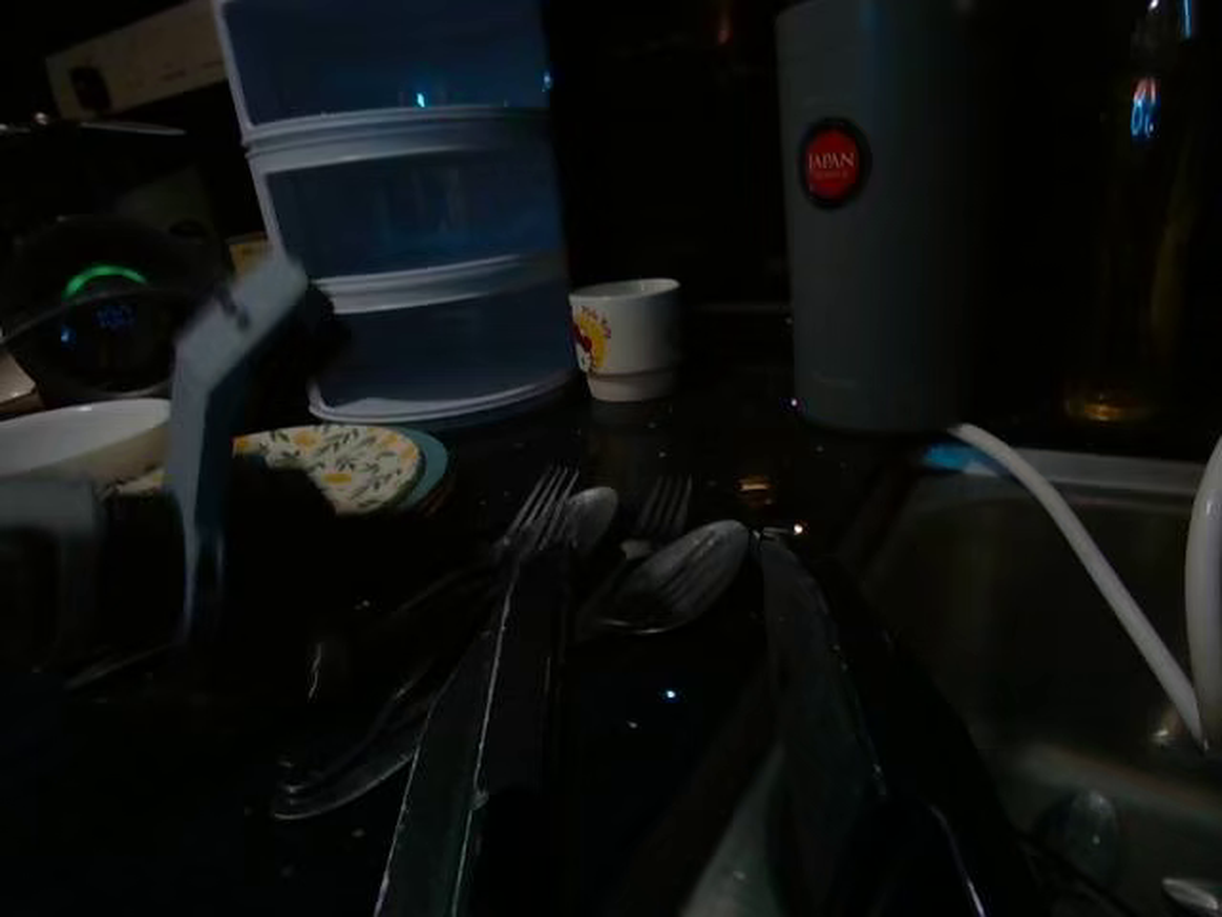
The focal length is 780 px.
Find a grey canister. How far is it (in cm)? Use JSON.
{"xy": [875, 81], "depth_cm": 40.6}
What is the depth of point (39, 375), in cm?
57.9
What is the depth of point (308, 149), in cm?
53.2
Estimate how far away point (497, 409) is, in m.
0.588
